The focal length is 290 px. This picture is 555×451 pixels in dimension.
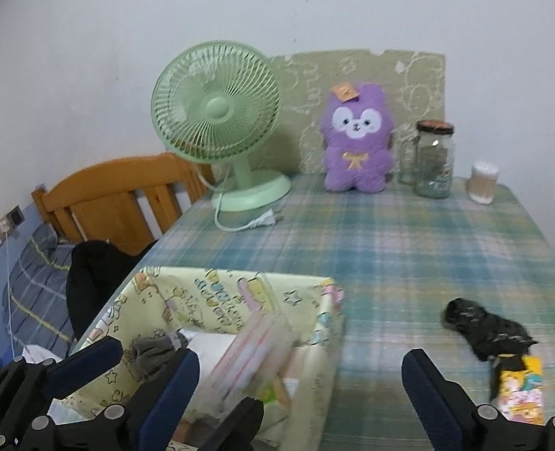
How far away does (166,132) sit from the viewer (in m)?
0.45

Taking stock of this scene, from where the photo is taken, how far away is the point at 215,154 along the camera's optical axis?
48.6 cm

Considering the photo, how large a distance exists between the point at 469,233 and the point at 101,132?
971mm

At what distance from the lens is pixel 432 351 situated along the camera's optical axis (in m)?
0.23

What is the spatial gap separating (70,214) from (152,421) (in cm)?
125.2

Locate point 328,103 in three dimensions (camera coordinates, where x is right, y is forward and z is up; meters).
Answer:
(0.097, 0.542, 0.251)

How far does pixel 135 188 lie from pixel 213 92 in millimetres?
514

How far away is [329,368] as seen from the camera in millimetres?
186

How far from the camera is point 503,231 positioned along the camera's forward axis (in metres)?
0.37

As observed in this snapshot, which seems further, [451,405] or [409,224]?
[409,224]

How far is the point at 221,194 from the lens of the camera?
1.945 feet

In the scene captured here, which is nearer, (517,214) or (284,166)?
(517,214)

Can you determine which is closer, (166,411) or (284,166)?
(166,411)

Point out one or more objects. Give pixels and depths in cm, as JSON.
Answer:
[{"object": "purple plush toy", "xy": [356, 140], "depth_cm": 50.5}, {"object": "crumpled black bag", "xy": [485, 327], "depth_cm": 20.8}]

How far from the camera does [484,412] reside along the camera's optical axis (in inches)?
2.19

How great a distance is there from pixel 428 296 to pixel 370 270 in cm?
8.4

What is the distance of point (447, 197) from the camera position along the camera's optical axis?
0.49 m

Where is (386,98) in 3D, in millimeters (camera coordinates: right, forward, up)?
(216, 531, 274)
